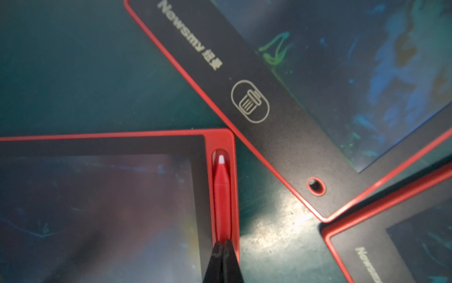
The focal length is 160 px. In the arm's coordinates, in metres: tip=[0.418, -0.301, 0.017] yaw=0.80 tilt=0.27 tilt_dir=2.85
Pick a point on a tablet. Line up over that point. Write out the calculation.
Tablet: pixel (107, 207)
Where the gripper would land: (223, 241)
Error right in the image ≈ -0.075 m
Error up in the image ≈ 0.017 m
Image right, in the arm's axes = (cos(yaw), sin(yaw)) = (cos(0.80), sin(0.80)) = (0.697, 0.717)
Image up, in the arm's axes = (-sin(yaw), cos(yaw)) = (-0.717, 0.697)
Move = error right × image right + error up × image up = -0.075 × (0.697, 0.717) + 0.017 × (-0.717, 0.697) = (-0.064, -0.042) m
Goal = tip + move = (0.418, -0.301) + (-0.064, -0.042) = (0.354, -0.343) m
Length of the move = √((-0.064)² + (-0.042)²) = 0.077 m
Already lined up (within 0.02 m)? 0.077 ≥ 0.02, so no
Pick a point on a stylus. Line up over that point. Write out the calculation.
Stylus: pixel (222, 183)
Where the gripper would land: (223, 241)
Error right in the image ≈ 0.000 m
Error up in the image ≈ 0.037 m
Image right, in the arm's axes = (cos(yaw), sin(yaw)) = (cos(0.80), sin(0.80)) = (0.697, 0.717)
Image up, in the arm's axes = (-sin(yaw), cos(yaw)) = (-0.717, 0.697)
Move = error right × image right + error up × image up = 0.000 × (0.697, 0.717) + 0.037 × (-0.717, 0.697) = (-0.027, 0.026) m
Goal = tip + move = (0.418, -0.301) + (-0.027, 0.026) = (0.391, -0.275) m
Length of the move = √((-0.027)² + 0.026²) = 0.037 m
Already lined up (within 0.02 m)? 0.037 ≥ 0.02, so no
